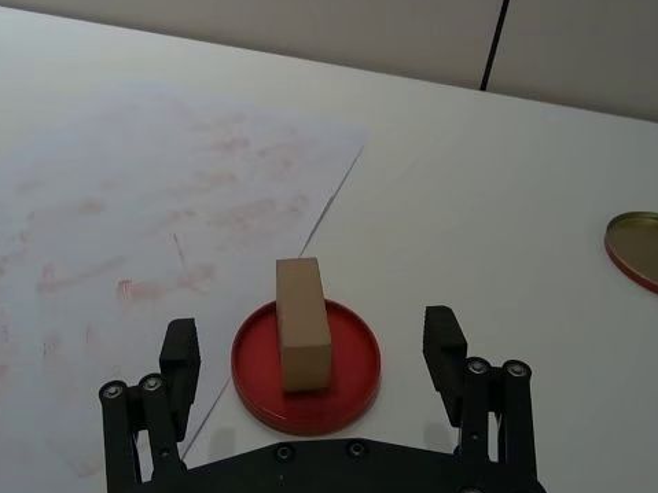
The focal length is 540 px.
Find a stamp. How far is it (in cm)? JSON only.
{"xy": [302, 320], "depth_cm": 20.9}
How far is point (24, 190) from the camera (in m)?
0.322
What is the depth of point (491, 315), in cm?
26.4
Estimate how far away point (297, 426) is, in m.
0.210
